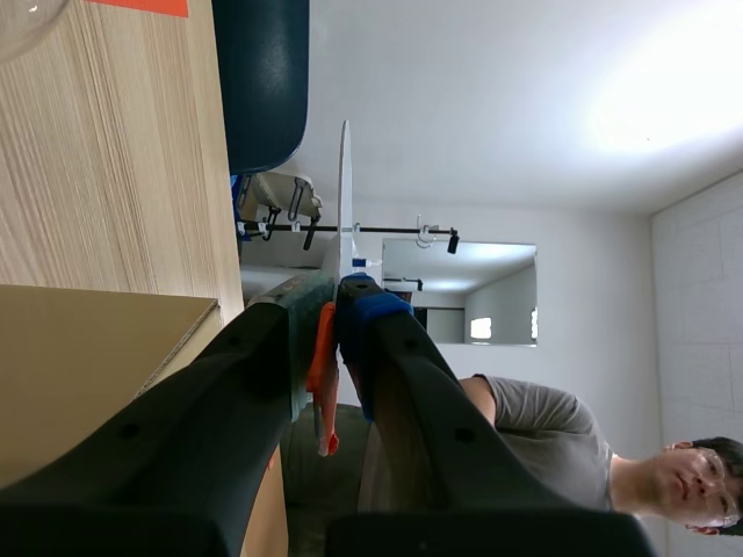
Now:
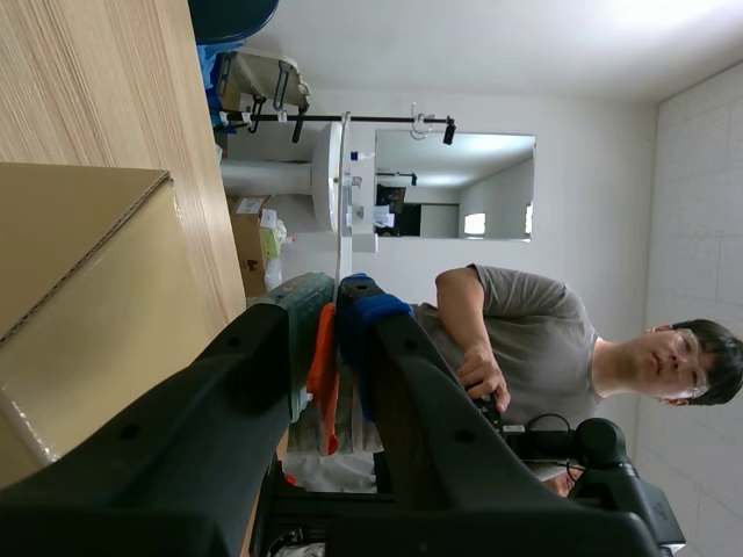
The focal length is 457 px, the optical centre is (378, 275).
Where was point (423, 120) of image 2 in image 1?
[428, 230]
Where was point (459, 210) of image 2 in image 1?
[464, 315]
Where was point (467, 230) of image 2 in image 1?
[473, 334]
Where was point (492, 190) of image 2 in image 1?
[497, 295]
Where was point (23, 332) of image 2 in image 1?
hidden
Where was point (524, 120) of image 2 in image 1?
[524, 230]
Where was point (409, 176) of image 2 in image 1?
[415, 282]
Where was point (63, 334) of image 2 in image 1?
hidden
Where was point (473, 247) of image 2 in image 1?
[479, 353]
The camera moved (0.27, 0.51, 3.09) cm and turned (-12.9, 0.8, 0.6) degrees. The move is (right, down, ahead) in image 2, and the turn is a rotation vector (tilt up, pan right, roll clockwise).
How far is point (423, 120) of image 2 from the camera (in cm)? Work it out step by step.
Match in image 1: (428, 230)
Lens distortion: small
Without the rotation = (428, 230) rotated by (12.9, -0.8, -0.6) degrees = (423, 122)
Parallax in y = 122 − 120 = 2 px, too small to triangulate
Depth ≈ 180.1 cm
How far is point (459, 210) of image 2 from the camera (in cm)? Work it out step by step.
Match in image 1: (464, 315)
Lens distortion: small
Without the rotation = (464, 315) rotated by (12.9, -0.8, -0.6) degrees = (458, 211)
Parallax in x = 458 − 459 = -1 px, too small to triangulate
Depth ≈ 273.4 cm
